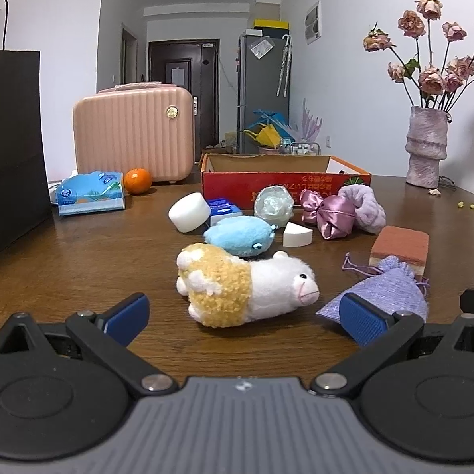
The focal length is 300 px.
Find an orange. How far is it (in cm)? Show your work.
Position in the image: (137, 181)
Opposite edges: (135, 168), (140, 194)
Apparent span = √((140 − 135)² + (194 − 168)²) = 26 px
Actual span ≈ 5.9 cm
Distance from the camera = focal length × actual span ÷ apparent span = 300 × 5.9 ÷ 26 = 68.1 cm
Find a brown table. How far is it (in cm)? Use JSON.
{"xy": [48, 275], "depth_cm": 31.5}
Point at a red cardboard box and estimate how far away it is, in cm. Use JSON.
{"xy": [283, 177], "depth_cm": 52.8}
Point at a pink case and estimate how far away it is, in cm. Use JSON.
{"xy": [133, 133], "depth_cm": 65.1}
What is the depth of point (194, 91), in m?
4.560
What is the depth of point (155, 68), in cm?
431.5
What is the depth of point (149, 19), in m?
3.859
